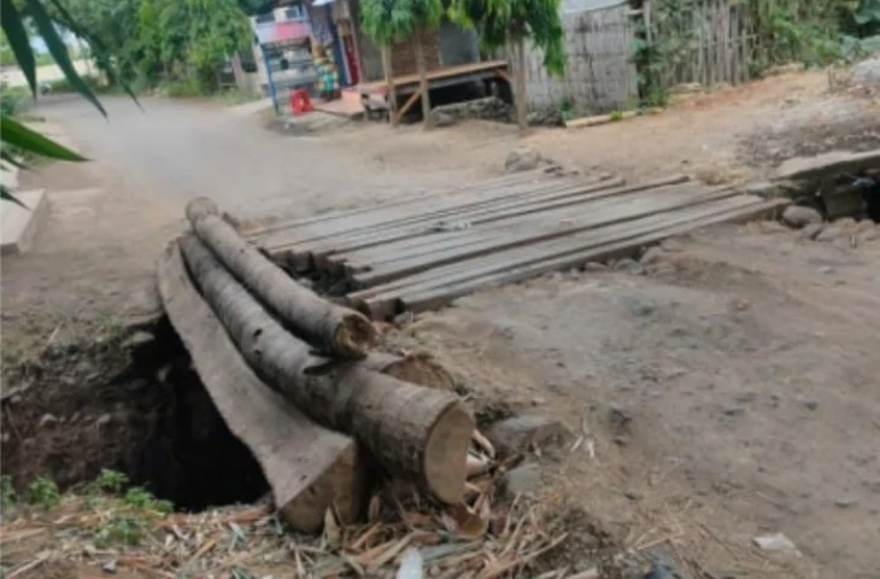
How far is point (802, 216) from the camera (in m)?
5.82
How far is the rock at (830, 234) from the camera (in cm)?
544.7
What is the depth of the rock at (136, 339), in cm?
604.7
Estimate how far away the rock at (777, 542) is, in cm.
257.6
